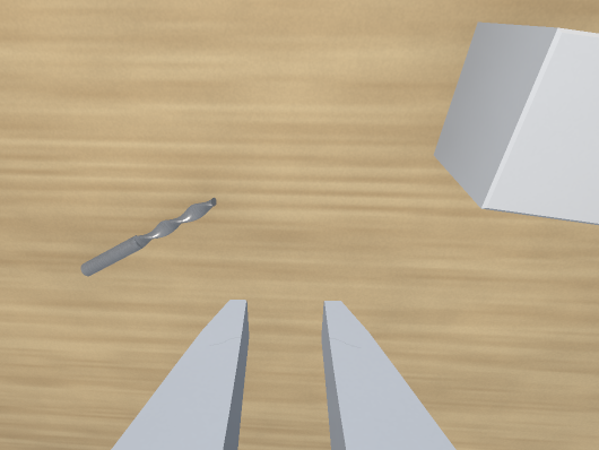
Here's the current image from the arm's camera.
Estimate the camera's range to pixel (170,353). Somewhere near 15.2 cm.
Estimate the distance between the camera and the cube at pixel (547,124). Depth: 7.2 cm.
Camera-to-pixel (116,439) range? Approximately 18.2 cm.
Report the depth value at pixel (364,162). Depth: 11.1 cm.
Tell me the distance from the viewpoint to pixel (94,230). 12.4 cm, roughly.
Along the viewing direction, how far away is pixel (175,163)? That's 11.2 cm.
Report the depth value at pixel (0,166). I'd say 11.3 cm.
